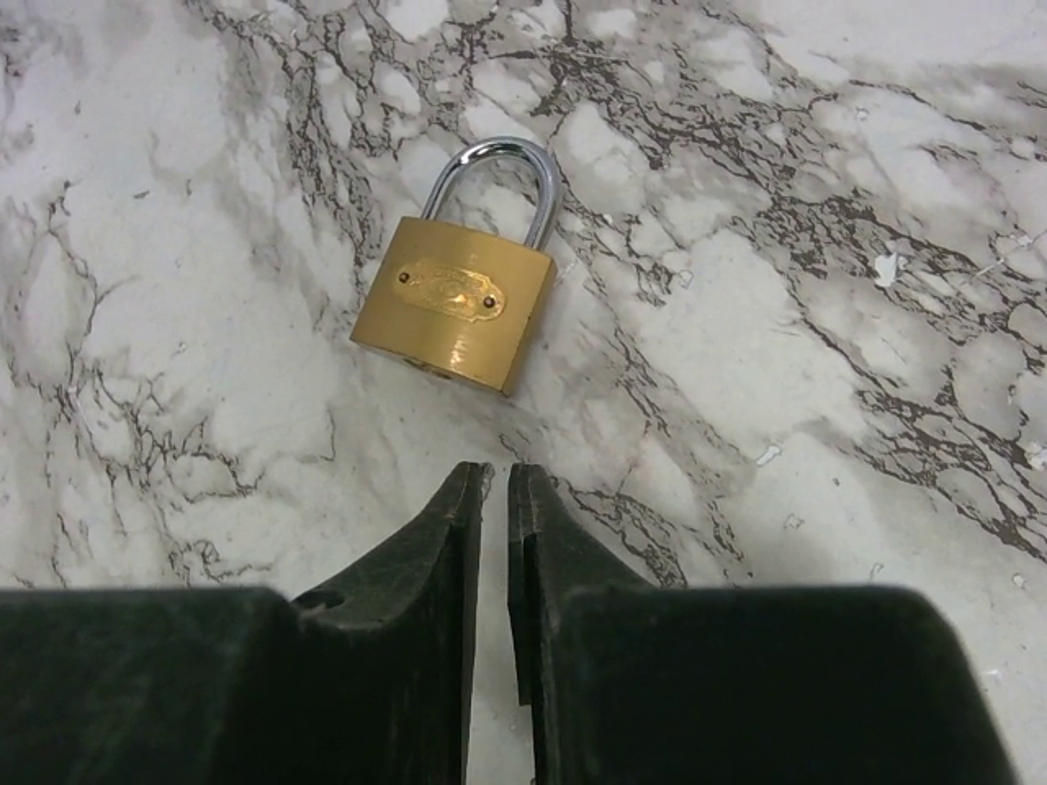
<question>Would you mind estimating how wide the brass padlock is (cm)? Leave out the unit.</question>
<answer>4.8</answer>
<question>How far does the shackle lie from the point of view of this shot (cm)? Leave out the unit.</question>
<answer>19.4</answer>
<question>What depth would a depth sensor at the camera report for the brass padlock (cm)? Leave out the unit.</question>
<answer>17.1</answer>
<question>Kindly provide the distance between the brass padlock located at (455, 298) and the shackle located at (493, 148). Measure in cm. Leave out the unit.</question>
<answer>5.5</answer>
